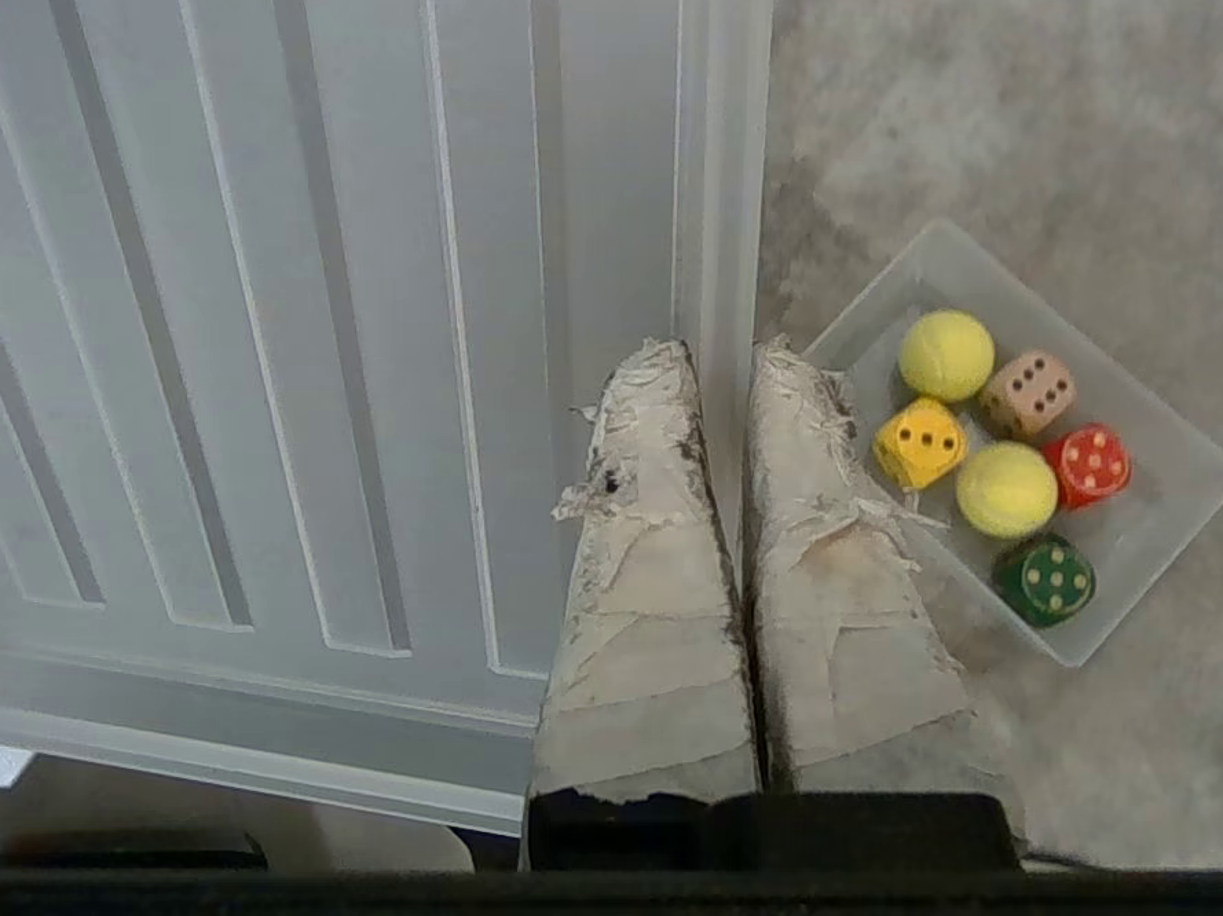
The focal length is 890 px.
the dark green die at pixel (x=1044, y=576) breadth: 2.1 inches
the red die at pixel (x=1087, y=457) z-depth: 23.0 inches
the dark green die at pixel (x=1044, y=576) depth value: 22.5 inches
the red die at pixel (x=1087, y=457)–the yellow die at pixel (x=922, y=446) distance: 4.2 inches
